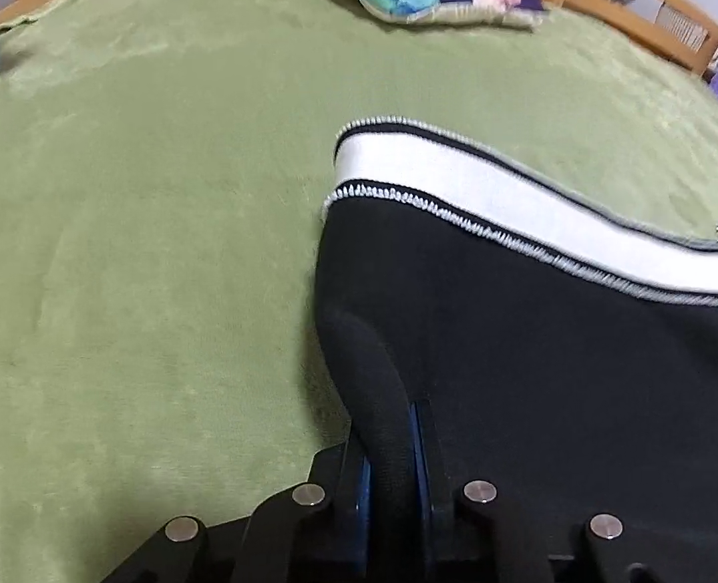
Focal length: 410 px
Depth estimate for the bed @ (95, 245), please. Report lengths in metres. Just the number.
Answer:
0.179
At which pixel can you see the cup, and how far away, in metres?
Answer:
not found
